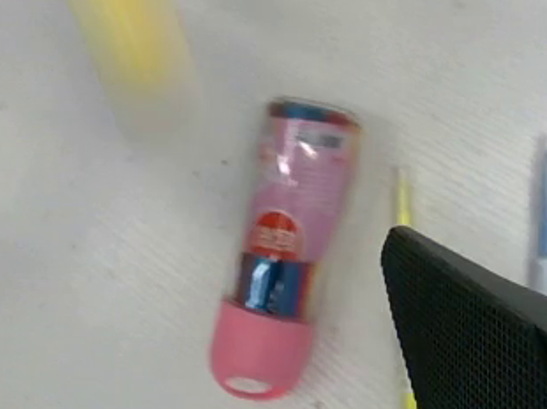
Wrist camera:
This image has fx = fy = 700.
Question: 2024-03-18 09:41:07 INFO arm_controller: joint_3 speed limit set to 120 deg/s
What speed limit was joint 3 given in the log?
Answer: The speed limit for joint 3 was set to 120 deg/s.

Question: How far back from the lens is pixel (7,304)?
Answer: The camera is 14 inches from pixel (7,304).

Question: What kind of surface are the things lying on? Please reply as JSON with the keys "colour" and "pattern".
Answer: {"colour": "whitish", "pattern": "mostly plain with faint marks"}

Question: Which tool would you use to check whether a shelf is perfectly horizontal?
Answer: A spirit level

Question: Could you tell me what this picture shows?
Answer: A pink tube-shaped container lies on a pale surface among a few slim yellow and blue items, with a dark textured gripper finger reaching in from the side.

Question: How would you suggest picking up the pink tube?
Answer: Grip gently across its middle

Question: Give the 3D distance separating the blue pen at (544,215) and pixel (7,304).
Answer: ~11 inches

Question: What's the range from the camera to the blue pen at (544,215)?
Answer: About 12 inches from the camera.

